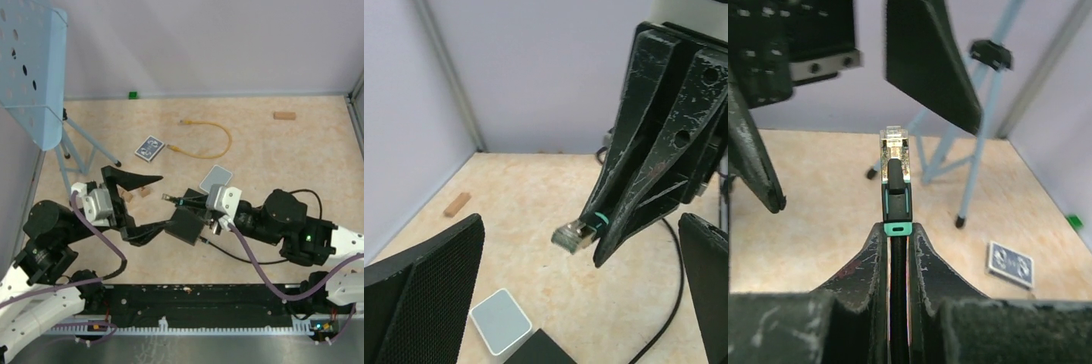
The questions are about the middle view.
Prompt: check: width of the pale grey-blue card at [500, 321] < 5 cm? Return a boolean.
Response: False

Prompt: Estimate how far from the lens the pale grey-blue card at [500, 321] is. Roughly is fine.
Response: 52 cm.

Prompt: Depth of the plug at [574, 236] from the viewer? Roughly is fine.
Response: Maybe 15 cm.

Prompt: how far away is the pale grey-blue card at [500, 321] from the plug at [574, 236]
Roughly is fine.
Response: It comes to 45 cm.

